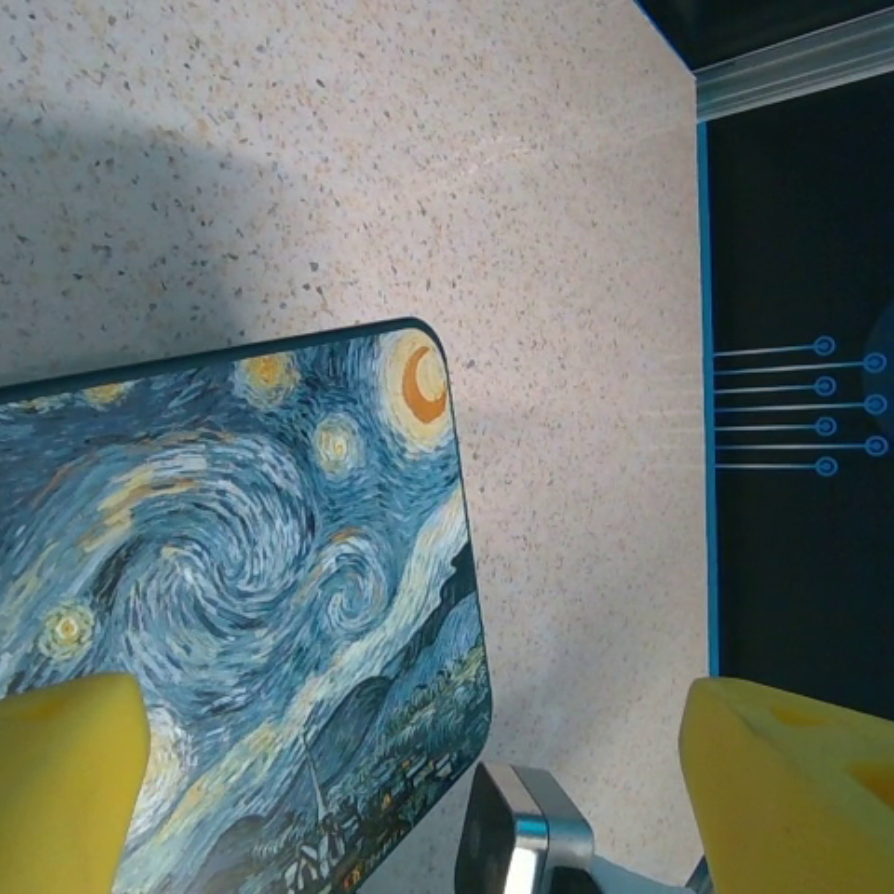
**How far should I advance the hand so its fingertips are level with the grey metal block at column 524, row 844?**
5.1 cm

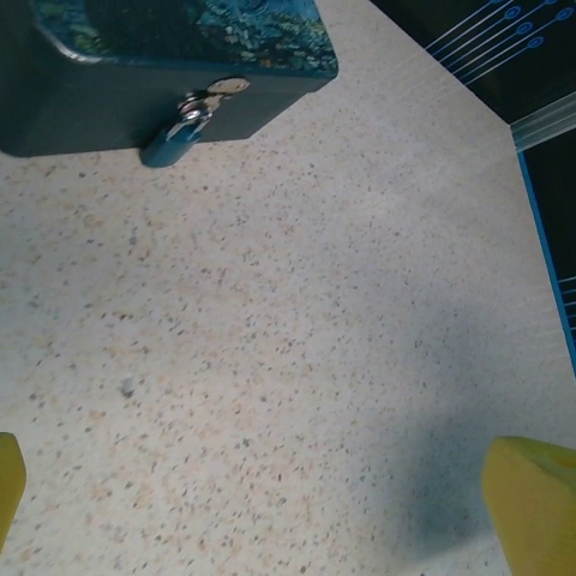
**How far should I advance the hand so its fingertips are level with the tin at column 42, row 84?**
10.8 cm

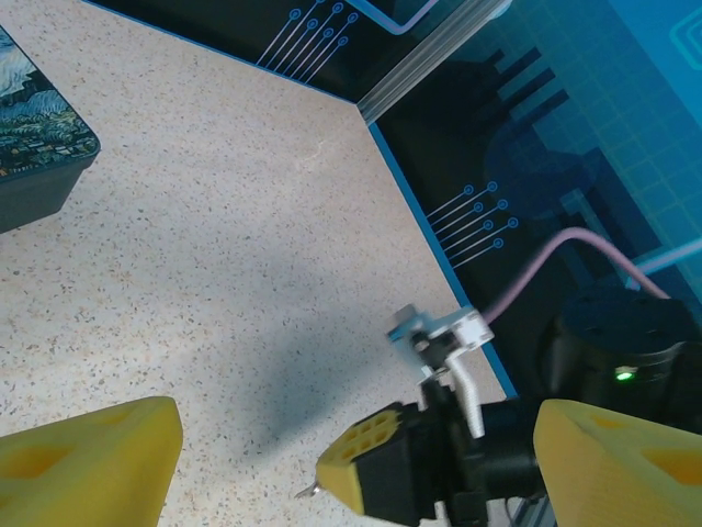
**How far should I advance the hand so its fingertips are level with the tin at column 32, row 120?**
19.3 cm

